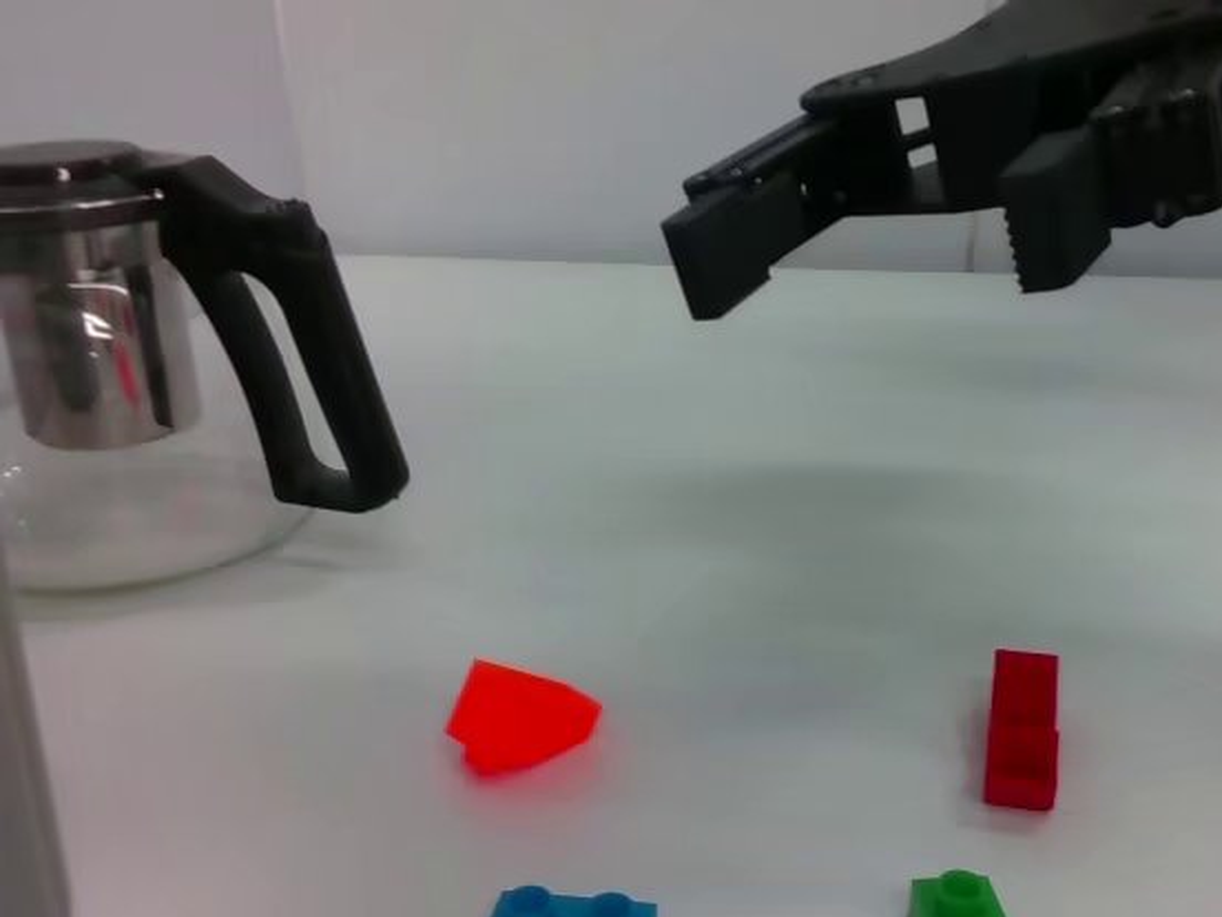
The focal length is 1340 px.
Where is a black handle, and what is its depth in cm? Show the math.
Pixel: (224, 231)
Endpoints: (205, 158), (367, 510)
Size in the image = sqrt((367 - 205)**2 + (510 - 158)**2) = 387 px
True size ~ 11.0 cm
Distance = focal length * true size / size in the image = 1340 * 11.0 / 387 = 38.1 cm
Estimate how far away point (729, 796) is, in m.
0.31
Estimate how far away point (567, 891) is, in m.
0.28
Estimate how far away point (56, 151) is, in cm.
39.0
